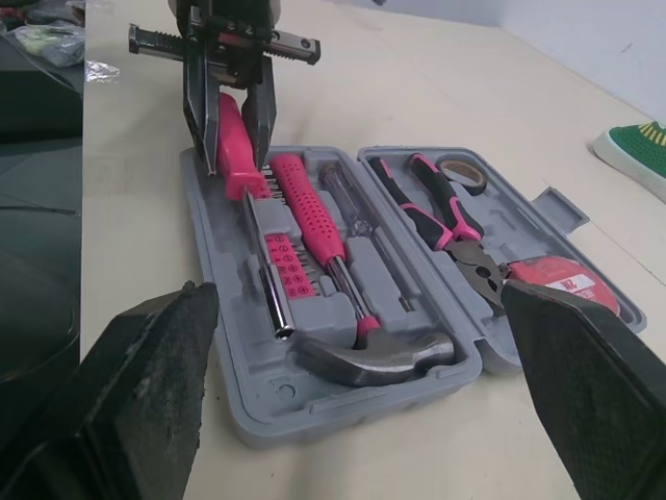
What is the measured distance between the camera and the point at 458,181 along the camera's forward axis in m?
0.318

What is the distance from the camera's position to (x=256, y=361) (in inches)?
6.85

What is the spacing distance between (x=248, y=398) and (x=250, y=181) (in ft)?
0.408

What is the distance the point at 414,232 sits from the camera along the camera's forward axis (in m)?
0.249

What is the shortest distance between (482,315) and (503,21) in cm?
88.0

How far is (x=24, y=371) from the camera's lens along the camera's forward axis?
36.1 centimetres

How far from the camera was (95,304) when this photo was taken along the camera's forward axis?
0.191m

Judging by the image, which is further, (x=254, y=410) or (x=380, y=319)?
(x=380, y=319)

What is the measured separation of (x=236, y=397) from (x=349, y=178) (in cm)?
17.2

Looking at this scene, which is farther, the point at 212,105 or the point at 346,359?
the point at 212,105

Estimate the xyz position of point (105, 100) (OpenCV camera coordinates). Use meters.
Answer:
(-0.182, -0.122, 0.324)

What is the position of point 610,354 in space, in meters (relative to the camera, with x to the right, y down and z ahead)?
(0.043, 0.016, 0.063)

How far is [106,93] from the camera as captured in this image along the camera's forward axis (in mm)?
333

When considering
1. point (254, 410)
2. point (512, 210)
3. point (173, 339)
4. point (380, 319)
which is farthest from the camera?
point (512, 210)

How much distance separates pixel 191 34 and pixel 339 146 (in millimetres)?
148

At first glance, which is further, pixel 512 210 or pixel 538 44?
pixel 538 44

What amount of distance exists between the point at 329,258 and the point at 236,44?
131 millimetres

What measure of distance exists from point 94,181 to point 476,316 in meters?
0.237

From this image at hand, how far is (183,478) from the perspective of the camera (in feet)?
0.237

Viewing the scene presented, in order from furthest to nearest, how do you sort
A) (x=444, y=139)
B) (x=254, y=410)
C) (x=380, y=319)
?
(x=444, y=139)
(x=380, y=319)
(x=254, y=410)

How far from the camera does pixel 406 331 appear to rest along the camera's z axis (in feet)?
0.652

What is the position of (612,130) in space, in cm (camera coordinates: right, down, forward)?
(32.7, -14.4, 47.5)

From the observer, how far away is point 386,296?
0.683 ft
